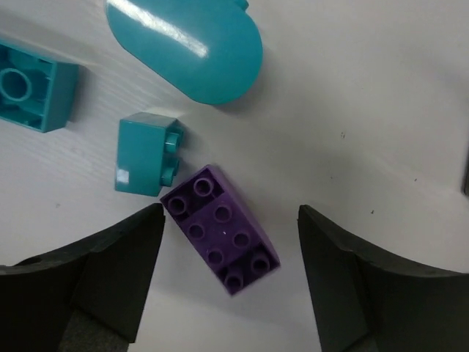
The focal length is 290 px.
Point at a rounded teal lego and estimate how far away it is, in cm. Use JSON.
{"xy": [202, 44], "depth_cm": 10.7}
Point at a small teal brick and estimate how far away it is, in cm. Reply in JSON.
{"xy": [150, 137], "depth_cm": 11.9}
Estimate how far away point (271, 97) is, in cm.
14.6
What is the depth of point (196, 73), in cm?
11.1
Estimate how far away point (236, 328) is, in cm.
19.2
